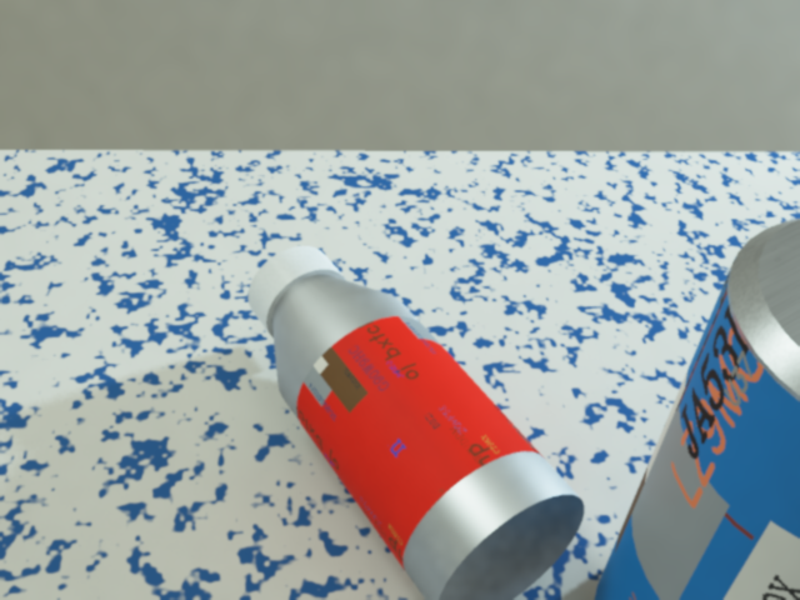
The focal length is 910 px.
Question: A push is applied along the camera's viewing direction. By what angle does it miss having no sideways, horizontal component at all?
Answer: 48°

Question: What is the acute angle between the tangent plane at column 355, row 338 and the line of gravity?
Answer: 74°

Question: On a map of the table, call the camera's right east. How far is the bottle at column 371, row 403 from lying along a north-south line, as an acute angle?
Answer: 37°

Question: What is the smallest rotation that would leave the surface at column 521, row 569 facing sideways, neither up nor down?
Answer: 0°

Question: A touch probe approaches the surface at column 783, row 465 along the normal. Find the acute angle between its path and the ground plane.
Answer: 0°

